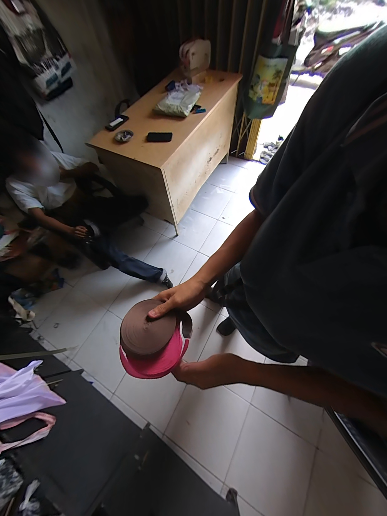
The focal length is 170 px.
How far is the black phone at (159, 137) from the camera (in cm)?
105.3
